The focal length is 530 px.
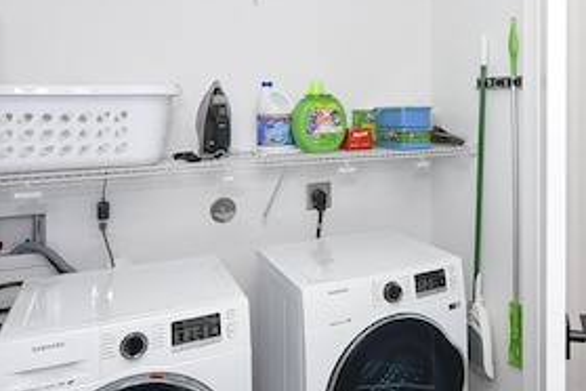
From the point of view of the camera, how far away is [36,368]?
1527 mm

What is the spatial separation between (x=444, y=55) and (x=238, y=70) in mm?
885

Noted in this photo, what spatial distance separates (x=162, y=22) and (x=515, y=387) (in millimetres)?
1911

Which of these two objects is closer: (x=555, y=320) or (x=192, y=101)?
(x=555, y=320)

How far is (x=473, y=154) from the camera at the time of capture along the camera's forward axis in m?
2.08

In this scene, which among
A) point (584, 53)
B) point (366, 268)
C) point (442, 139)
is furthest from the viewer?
point (442, 139)

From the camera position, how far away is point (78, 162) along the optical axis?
1.69 meters

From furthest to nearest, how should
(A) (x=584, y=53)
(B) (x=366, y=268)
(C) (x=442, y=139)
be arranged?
(C) (x=442, y=139) > (B) (x=366, y=268) > (A) (x=584, y=53)

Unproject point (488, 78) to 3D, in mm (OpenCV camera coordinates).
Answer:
(765, -452, 1919)

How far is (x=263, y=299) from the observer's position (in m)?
2.10

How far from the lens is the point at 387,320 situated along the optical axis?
1.75 meters

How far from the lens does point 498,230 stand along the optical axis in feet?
6.55

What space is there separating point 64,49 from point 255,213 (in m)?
0.88

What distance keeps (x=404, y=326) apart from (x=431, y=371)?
0.20 meters

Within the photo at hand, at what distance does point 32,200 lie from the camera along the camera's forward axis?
202 cm

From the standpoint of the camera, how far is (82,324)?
1.57 m

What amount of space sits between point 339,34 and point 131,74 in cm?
81

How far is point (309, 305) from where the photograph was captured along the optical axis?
1689 mm

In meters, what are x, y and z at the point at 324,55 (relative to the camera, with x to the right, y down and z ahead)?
(0.14, -0.60, 2.23)

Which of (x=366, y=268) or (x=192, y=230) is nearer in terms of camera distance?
(x=366, y=268)

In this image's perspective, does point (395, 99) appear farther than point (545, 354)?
Yes

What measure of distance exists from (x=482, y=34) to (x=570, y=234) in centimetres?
85

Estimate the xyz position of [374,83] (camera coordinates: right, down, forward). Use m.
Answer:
(0.37, -0.51, 2.31)
